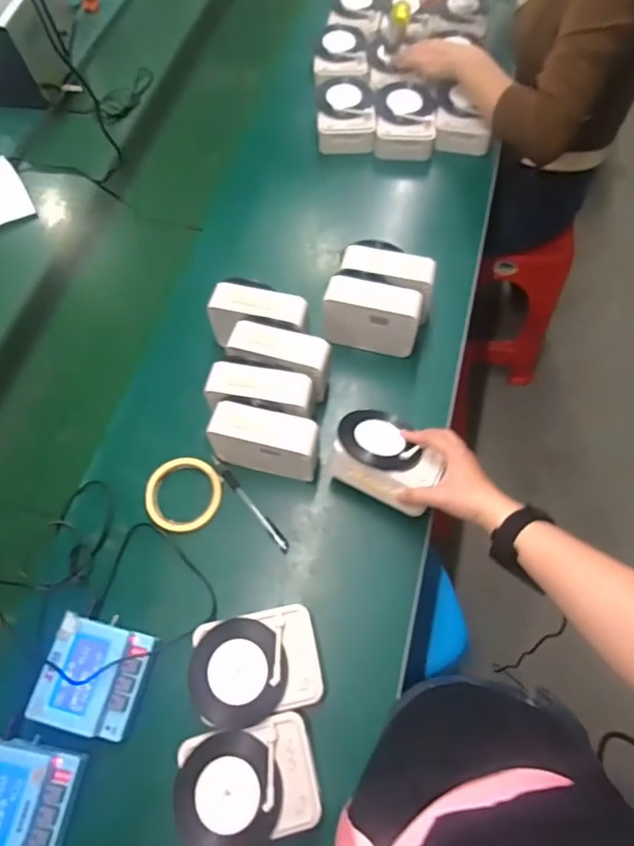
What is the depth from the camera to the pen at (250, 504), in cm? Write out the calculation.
Opposite edges: (212, 457), (288, 551)
Real span across the view ~ 15.1 cm
Apparent span = sqrt((288 - 212)**2 + (551 - 457)**2) = 121 px
Focal length ~ 510 px
Depth = focal length * real span / apparent span = 510 * 15.1 / 121 = 63.6 cm
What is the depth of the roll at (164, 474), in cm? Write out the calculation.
Opposite edges: (144, 495), (222, 495)
Real span across the view ~ 9.9 cm
Apparent span = 222 - 144 = 78 px
Depth = focal length * real span / apparent span = 510 * 9.9 / 78 = 64.7 cm
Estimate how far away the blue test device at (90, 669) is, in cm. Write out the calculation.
Opposite edges: (108, 624), (69, 733)
Real span across the view ~ 12.4 cm
Apparent span = sqrt((108 - 69)**2 + (733 - 624)**2) = 116 px
Depth = focal length * real span / apparent span = 510 * 12.4 / 116 = 54.5 cm
